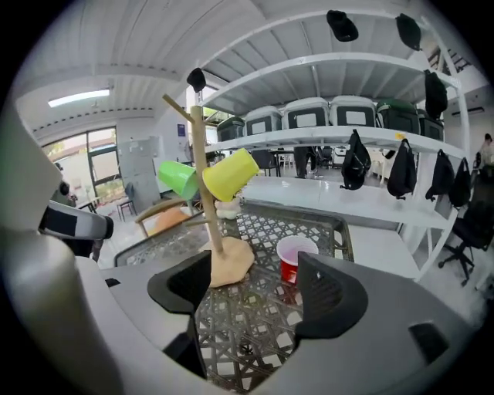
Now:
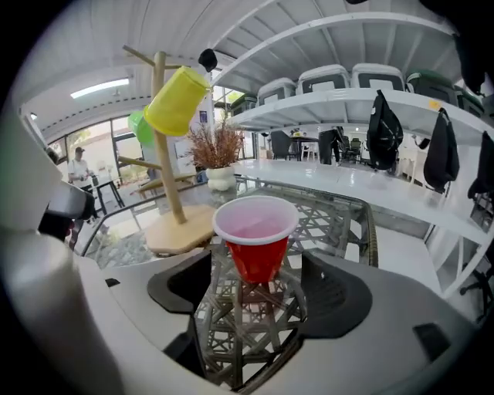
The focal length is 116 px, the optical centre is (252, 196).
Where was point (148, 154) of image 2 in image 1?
[124, 171]
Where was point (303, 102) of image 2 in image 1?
[291, 137]
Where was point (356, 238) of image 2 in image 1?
[339, 244]
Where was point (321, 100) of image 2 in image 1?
[306, 136]
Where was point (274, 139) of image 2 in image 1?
[254, 154]
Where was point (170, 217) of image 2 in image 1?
hidden
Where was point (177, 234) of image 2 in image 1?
[227, 267]
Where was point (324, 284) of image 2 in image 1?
on the gripper
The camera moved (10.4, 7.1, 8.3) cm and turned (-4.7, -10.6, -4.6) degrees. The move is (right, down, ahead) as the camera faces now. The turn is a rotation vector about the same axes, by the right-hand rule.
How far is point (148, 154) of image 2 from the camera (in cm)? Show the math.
Match in image 1: (124, 171)
Lens distortion: too large to triangulate
Depth ≈ 263.5 cm
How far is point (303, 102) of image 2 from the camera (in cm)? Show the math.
Match in image 1: (291, 137)
Lens distortion: too large to triangulate
Depth ≈ 40.2 cm
